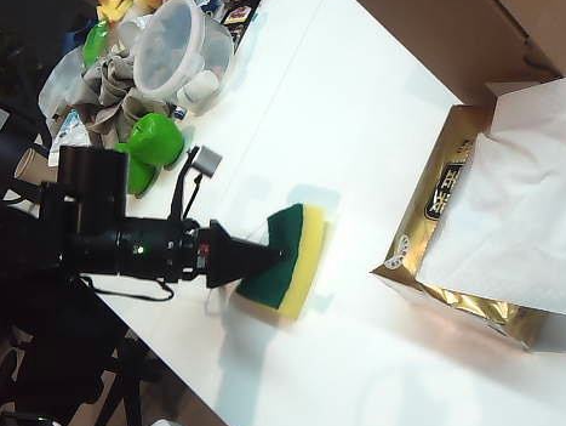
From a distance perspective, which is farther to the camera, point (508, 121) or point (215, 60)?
point (215, 60)

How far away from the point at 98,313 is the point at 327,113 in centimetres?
149.7

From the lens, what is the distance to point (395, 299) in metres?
0.422

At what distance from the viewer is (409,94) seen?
52.4 centimetres

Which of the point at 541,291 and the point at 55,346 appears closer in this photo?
the point at 541,291

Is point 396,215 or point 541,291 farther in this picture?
point 396,215

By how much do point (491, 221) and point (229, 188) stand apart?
0.430 metres

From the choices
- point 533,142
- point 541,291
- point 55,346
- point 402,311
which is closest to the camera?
point 541,291

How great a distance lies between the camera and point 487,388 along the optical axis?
0.338 meters

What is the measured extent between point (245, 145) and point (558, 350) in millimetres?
486

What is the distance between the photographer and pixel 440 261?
1.085 ft

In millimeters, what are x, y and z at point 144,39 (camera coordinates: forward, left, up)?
(936, 231, 289)

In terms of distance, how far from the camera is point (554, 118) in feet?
1.032

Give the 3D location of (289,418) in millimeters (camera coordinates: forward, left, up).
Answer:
(447, -5, -169)

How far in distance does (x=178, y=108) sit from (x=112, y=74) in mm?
120

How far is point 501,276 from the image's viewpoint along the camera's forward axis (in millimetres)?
306

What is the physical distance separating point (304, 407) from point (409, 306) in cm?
12.0

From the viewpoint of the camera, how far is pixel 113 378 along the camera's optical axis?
2.248m

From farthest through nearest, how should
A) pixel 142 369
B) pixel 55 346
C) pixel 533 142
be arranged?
1. pixel 142 369
2. pixel 55 346
3. pixel 533 142

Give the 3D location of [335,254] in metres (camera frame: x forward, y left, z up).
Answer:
(0.497, -0.047, -0.037)

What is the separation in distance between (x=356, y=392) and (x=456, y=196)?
0.168 metres

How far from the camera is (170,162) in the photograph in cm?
88.0

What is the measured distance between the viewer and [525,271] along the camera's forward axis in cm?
29.9
